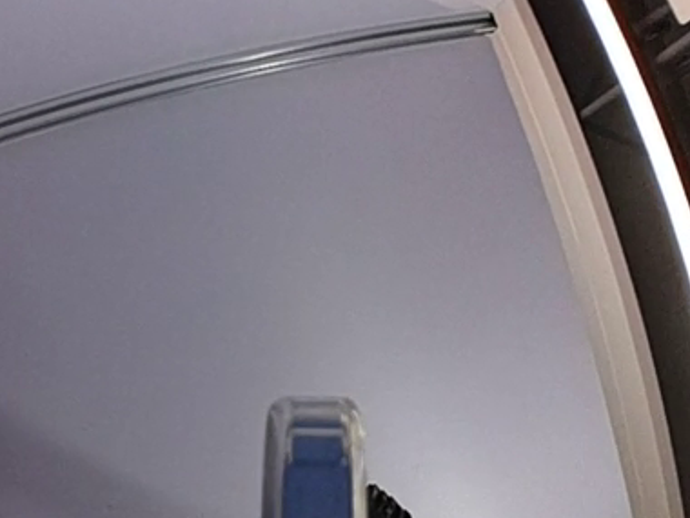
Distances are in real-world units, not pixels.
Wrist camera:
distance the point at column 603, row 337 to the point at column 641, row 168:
813 mm
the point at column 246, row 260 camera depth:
820 mm
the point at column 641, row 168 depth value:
2629 mm
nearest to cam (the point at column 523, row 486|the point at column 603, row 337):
The point at column 523, row 486
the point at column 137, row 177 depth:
807 mm
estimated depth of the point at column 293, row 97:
873 mm
